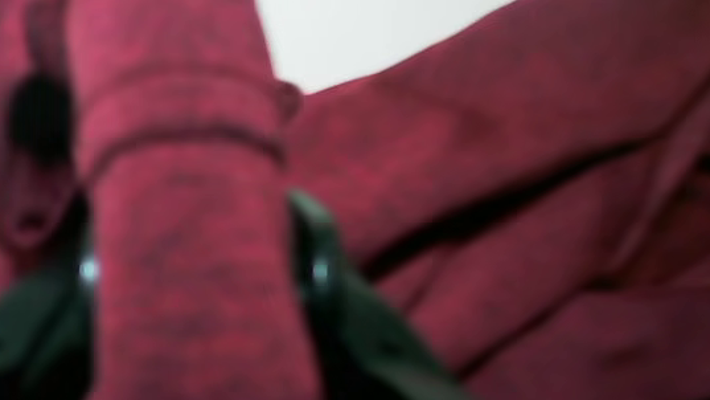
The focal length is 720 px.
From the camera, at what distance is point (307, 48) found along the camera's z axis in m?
0.206

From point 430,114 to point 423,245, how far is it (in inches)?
1.45

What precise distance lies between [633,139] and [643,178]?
0.012 m

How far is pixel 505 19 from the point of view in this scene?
235 millimetres

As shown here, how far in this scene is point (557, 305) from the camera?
0.216m

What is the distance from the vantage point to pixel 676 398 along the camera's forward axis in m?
0.216

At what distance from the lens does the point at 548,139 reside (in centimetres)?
22.3

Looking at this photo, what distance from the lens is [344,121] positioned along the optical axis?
204 millimetres

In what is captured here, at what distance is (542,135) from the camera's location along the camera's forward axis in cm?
22.3

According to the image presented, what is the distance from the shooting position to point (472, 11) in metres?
0.231

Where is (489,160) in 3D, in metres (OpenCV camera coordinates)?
(0.035, -0.010, 0.212)

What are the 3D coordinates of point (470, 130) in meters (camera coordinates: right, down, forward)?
(0.030, -0.018, 0.215)

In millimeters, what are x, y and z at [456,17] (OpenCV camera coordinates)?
(27, -52, 228)

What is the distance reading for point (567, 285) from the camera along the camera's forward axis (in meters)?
0.216

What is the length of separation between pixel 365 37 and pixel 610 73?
0.250 feet
